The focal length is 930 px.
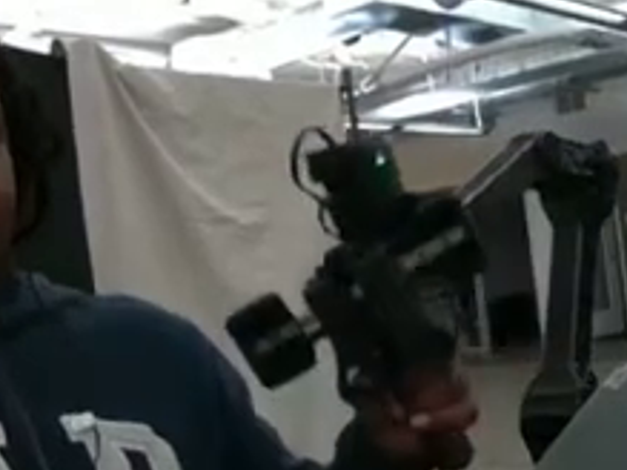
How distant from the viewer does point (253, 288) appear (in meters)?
2.870

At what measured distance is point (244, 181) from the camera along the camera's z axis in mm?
2933

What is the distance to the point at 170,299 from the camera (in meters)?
2.677

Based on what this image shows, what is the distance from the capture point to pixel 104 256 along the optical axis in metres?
2.571

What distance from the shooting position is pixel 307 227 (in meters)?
3.066

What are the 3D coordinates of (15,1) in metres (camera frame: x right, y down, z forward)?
(-1.122, -0.919, 4.079)

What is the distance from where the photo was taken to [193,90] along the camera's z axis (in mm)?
2871

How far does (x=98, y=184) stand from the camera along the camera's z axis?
2598 millimetres

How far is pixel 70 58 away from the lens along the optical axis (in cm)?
262.0

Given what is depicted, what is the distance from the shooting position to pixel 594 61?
476.9cm

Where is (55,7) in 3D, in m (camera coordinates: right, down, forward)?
(-0.996, -0.922, 4.155)

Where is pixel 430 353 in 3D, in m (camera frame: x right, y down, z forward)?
(0.074, 0.074, 0.586)
